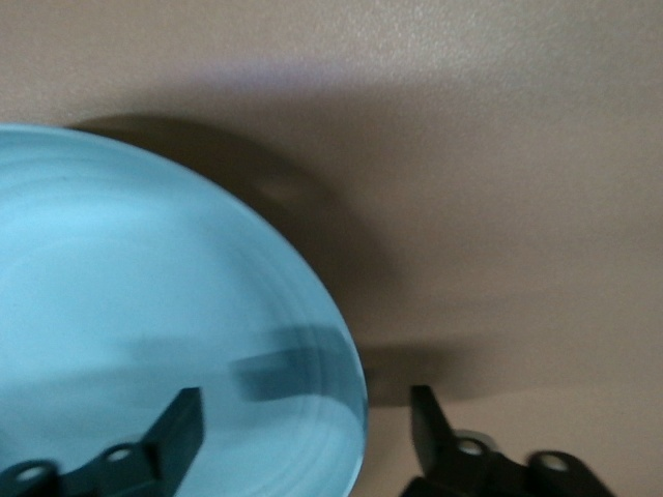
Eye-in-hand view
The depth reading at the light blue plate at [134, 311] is 16cm.
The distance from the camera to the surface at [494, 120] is 13cm.
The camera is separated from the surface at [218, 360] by 16cm.
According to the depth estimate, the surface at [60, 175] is 14cm from the camera.
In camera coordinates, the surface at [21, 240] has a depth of 15cm.
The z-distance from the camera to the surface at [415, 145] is 13cm.
